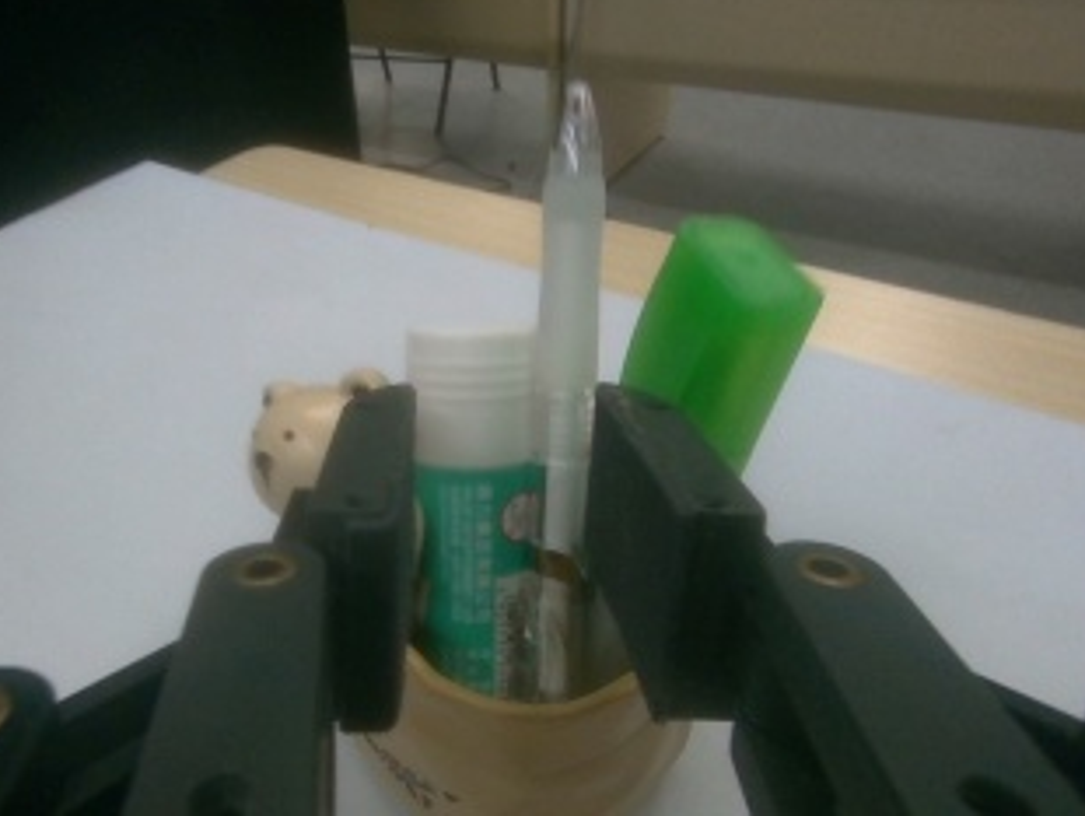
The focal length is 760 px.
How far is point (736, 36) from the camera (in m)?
1.326
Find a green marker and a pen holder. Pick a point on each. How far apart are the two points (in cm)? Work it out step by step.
Green marker: pixel (733, 299), depth ~ 10.2 cm
Pen holder: pixel (484, 754), depth ~ 12.2 cm
Difference in the image plane ~ 7.8 cm
Depth difference = 12.2 - 10.2 = 2.0 cm
Straight-line distance = sqrt(difference in the image plane**2 + depth difference**2) = sqrt(7.8**2 + 2.0**2) = 8.1 cm
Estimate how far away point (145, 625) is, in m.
0.220
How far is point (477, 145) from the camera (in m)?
2.031
